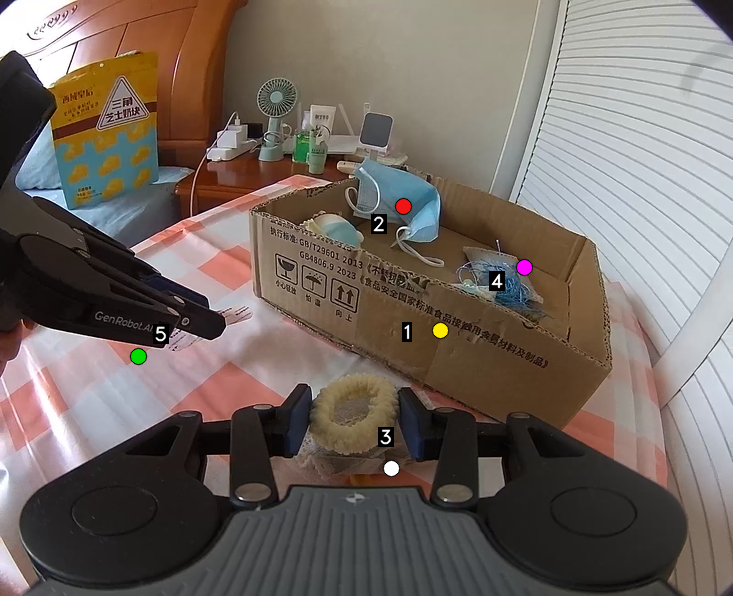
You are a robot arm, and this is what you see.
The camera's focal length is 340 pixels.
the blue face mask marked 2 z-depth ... 14.2 inches
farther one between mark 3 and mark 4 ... mark 4
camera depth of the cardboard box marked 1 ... 7.6 inches
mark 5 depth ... 8.4 inches
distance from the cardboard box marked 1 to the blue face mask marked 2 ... 8.3 inches
